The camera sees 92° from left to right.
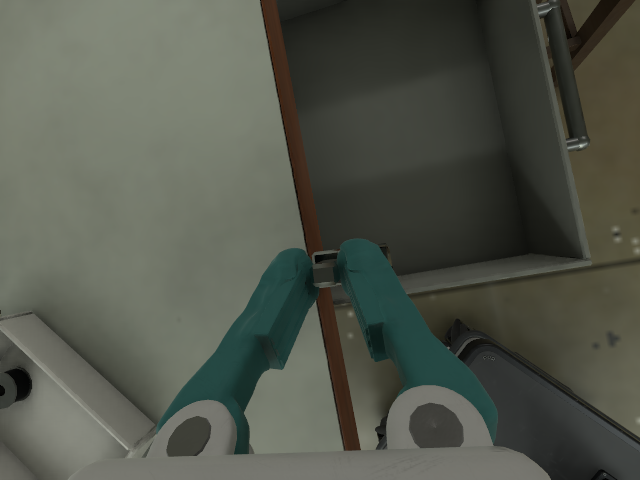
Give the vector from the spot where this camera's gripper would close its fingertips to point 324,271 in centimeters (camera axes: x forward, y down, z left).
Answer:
(-1.4, 0.0, 0.2)

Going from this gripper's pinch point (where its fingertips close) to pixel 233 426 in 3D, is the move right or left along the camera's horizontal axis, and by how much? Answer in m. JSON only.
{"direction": "left", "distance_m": 0.022}

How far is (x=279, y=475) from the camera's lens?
0.140 feet

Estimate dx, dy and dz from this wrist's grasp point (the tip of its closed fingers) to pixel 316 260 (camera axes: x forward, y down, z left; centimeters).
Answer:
(1.4, -0.2, 0.5)

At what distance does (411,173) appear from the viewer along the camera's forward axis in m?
0.271

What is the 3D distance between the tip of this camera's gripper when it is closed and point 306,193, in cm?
7.1

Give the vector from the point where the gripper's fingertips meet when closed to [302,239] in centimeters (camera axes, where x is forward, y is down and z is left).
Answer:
(3.9, -1.1, 1.2)

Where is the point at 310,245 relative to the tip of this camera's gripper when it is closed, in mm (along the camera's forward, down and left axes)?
(42, -8, 8)

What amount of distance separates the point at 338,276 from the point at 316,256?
2.9cm

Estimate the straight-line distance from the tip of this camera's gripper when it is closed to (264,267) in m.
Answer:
0.054

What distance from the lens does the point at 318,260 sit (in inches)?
5.37

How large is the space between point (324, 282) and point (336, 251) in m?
0.029

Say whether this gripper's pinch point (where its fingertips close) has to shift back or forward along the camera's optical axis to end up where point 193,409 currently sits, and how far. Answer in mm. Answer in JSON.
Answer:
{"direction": "back", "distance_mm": 51}

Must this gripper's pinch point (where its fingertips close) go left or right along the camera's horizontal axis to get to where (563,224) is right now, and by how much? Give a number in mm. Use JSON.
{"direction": "right", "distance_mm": 155}

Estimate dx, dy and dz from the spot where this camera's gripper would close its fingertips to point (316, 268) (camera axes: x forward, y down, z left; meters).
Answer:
(-0.013, -0.001, 0.005)

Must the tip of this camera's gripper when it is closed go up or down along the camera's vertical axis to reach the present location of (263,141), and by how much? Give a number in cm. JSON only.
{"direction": "up", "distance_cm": 6.3}

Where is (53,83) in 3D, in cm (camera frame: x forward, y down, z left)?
(18.8, -9.5, 16.1)

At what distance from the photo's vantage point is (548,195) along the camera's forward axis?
8.34 inches

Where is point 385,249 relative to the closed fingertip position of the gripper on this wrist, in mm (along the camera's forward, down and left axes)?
(9, -7, -24)
